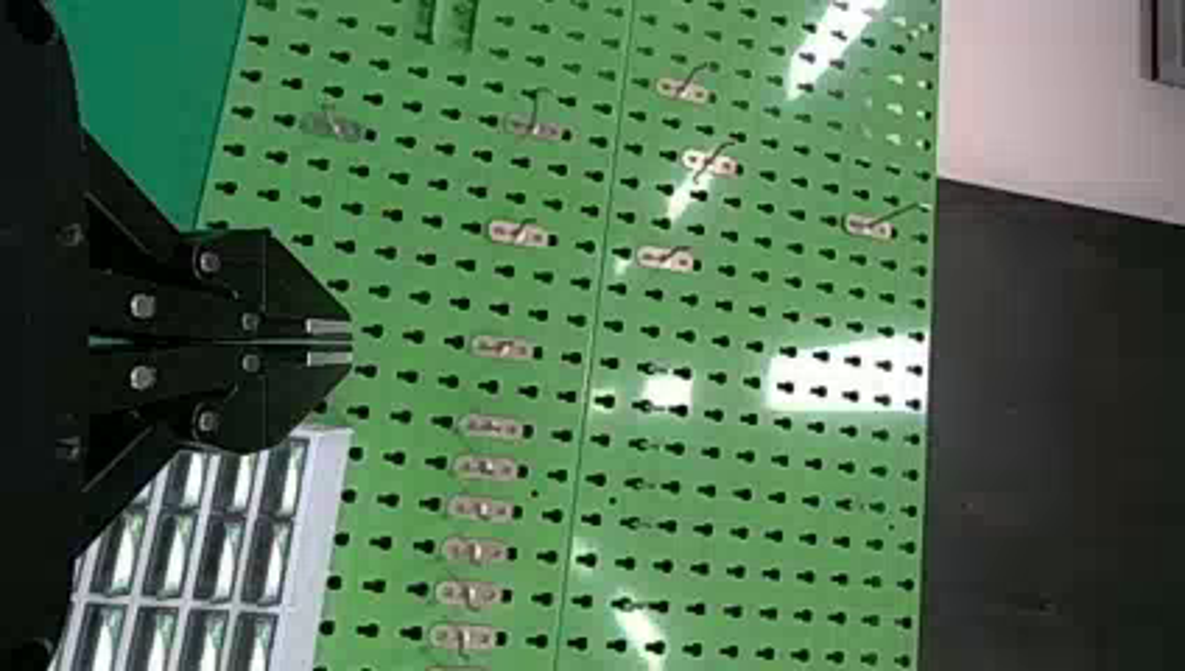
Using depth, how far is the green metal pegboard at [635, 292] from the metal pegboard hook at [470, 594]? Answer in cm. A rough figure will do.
43 centimeters
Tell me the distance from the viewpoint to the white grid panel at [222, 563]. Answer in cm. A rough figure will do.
54 centimeters
